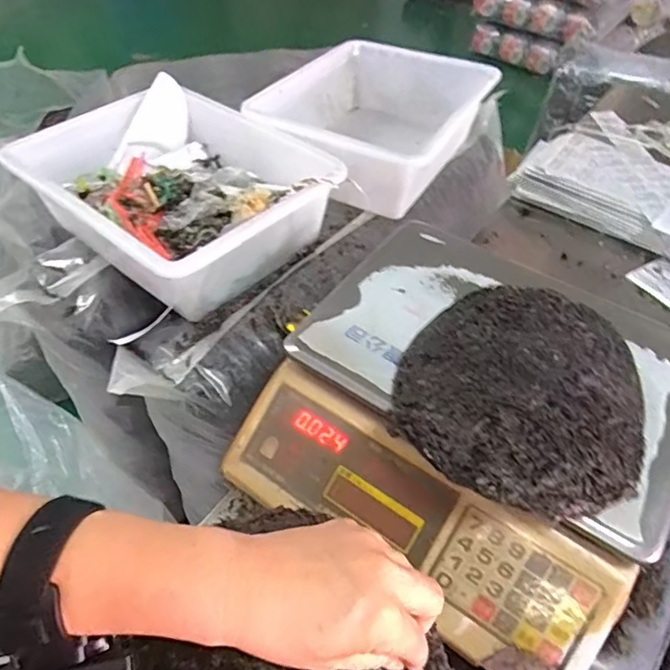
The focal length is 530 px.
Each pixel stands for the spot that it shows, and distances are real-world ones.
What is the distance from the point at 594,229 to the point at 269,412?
0.835 m

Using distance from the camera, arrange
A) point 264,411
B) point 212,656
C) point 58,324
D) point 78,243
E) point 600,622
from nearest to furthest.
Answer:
1. point 212,656
2. point 600,622
3. point 264,411
4. point 58,324
5. point 78,243

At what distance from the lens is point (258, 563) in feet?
0.829

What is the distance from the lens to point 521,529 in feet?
1.326

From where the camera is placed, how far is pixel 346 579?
0.249 meters

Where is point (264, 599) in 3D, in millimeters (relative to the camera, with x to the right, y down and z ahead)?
(-32, 120, 243)

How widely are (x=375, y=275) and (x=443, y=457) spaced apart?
22.1cm

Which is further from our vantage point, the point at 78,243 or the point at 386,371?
the point at 78,243

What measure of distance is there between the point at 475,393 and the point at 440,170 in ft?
1.769

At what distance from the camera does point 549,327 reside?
444mm

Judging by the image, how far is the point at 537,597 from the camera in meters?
0.393

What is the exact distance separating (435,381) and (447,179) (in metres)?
0.549

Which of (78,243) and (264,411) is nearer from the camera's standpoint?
(264,411)

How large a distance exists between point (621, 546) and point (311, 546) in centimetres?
23.8

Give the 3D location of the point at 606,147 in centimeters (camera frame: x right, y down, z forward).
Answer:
(58.2, -40.3, 114.5)

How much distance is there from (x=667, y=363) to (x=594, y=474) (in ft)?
0.545

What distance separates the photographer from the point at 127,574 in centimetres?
23.9

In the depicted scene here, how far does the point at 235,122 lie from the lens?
75.6 centimetres

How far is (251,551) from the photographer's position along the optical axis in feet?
0.841

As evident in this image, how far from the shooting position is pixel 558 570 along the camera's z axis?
39.2 cm

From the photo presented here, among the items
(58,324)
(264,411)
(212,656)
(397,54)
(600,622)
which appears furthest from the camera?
(397,54)

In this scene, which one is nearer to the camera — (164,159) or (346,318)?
(346,318)

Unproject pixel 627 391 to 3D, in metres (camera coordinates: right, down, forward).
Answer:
(0.231, 0.044, 0.421)
